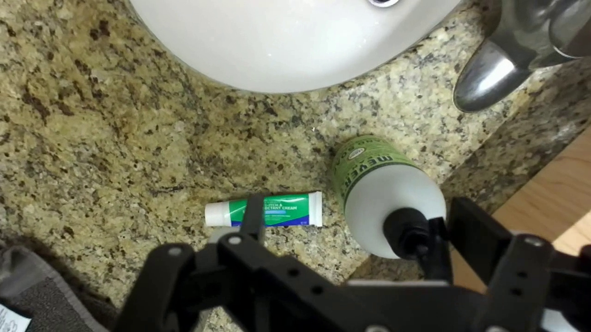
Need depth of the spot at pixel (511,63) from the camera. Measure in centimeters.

29.1 centimetres

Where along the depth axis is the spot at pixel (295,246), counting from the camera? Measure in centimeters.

36.4 centimetres

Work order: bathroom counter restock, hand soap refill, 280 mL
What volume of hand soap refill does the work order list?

The work order lists 280 mL of hand soap refill.

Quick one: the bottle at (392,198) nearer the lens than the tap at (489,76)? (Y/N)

Y

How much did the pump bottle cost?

I can't tell the price of the bottle from the photo.

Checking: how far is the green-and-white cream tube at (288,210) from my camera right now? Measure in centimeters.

33.7 centimetres

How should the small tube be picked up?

Gently, without squeezing it hard.

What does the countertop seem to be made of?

It looks like speckled granite or a similar stone.

